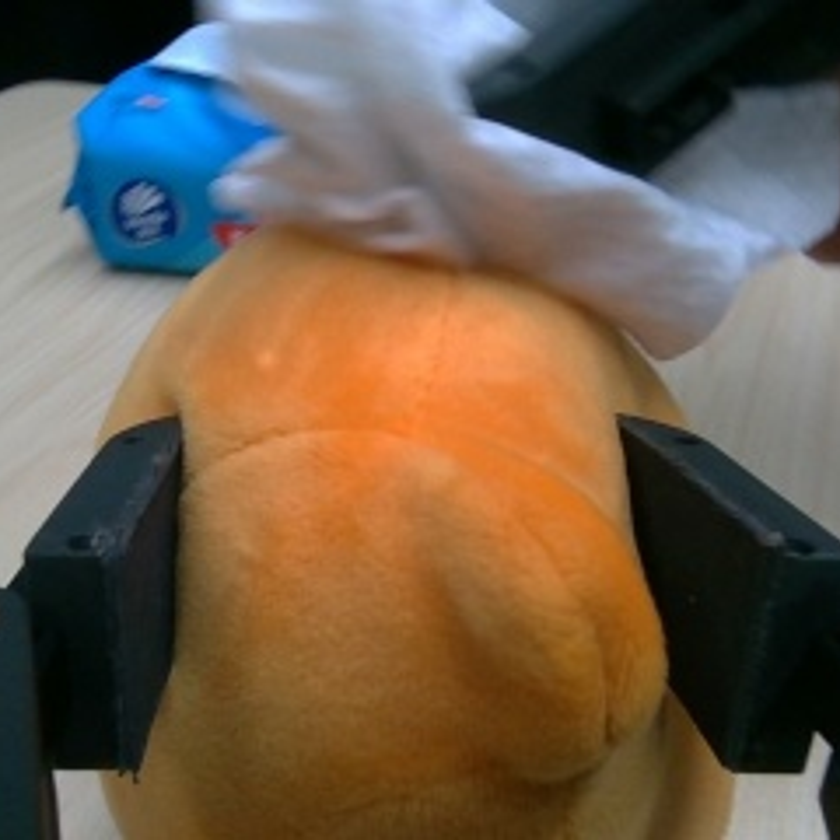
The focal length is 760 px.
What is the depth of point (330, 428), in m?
0.08
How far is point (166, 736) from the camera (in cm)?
7.9
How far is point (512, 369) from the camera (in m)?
0.08
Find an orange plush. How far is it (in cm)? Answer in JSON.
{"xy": [418, 694], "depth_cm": 7.0}
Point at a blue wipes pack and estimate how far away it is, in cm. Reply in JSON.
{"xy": [166, 127], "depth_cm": 30.8}
